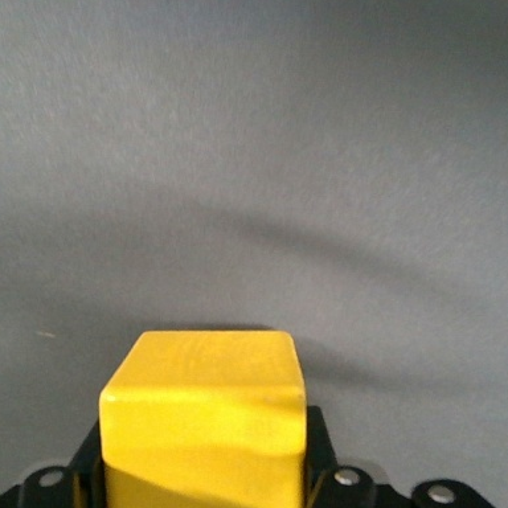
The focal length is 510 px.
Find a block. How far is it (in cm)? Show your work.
Location: (203, 408)
Endpoints: (103, 452), (303, 452)
Size in pixels = 303 - 103 = 200 px
Physical size ~ 5.0 cm
Depth = focal length * physical size / size in pixels = 510 * 5.0 / 200 = 12.8 cm
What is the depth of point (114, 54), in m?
0.177
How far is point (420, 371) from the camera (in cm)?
18.5
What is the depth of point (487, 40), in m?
0.172
